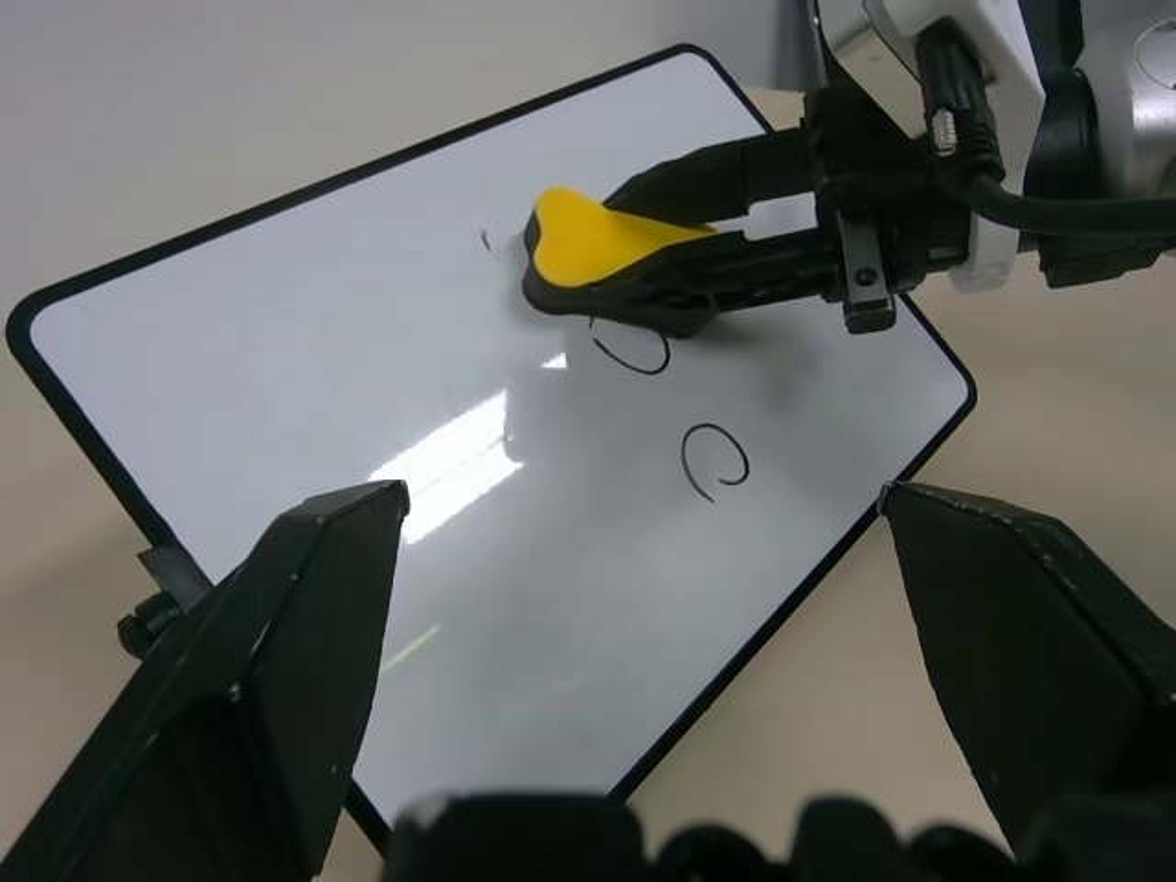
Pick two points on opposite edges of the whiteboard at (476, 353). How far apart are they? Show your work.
Physical size ~ 19.4 cm
Edges: (335, 179), (732, 669)
Size in the image = sqrt((732 - 335)**2 + (669 - 179)**2) = 631 px
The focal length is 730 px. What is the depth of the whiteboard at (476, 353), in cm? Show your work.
Distance = focal length * physical size / size in the image = 730 * 19.4 / 631 = 22.4 cm
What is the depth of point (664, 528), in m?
0.225
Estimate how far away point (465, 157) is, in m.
0.248
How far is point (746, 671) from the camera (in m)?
0.227
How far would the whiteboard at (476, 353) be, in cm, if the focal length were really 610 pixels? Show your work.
Distance = focal length * physical size / size in the image = 610 * 19.4 / 631 = 18.8 cm
